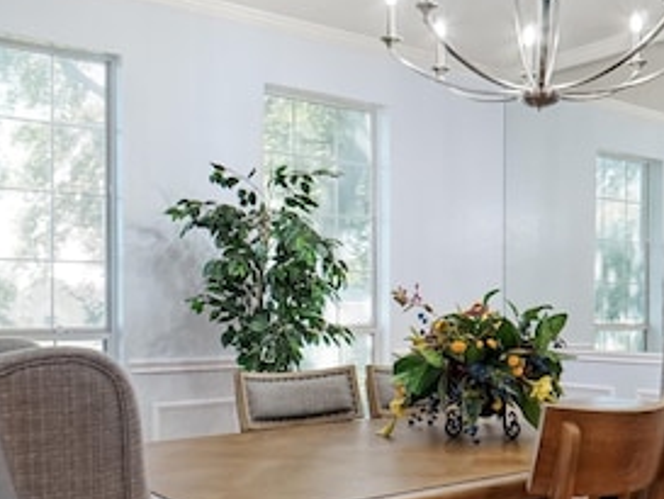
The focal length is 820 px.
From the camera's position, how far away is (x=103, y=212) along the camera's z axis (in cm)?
413

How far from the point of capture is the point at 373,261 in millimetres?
5038

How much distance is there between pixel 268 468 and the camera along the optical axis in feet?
6.58

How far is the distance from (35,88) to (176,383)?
1.55m

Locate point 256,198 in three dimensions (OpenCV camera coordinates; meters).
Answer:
(-0.38, -0.25, 4.26)

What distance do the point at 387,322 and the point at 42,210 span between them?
2100 mm

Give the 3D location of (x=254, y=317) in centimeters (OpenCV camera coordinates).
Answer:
(-37, 34, 396)

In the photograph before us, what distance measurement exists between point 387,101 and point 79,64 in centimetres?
184

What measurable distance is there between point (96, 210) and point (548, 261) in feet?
9.51

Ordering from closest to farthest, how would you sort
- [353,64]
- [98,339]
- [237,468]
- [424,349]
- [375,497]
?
[375,497] < [237,468] < [424,349] < [98,339] < [353,64]

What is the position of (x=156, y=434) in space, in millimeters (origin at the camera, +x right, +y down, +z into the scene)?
(-870, 927, 4056)

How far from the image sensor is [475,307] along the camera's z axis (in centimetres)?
240

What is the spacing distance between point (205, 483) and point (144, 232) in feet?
8.04

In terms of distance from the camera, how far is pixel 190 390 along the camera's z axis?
420cm

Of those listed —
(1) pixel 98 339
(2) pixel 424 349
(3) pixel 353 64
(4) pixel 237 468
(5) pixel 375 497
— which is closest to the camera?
(5) pixel 375 497

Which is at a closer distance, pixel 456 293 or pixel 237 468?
pixel 237 468

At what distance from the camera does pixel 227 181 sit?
13.4 ft

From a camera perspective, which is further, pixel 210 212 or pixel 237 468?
pixel 210 212

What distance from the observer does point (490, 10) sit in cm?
446

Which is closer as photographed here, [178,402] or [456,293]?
[178,402]

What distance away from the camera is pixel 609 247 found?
17.3 feet

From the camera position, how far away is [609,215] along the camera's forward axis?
5272 mm

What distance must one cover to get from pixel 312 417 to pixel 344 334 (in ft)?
4.46
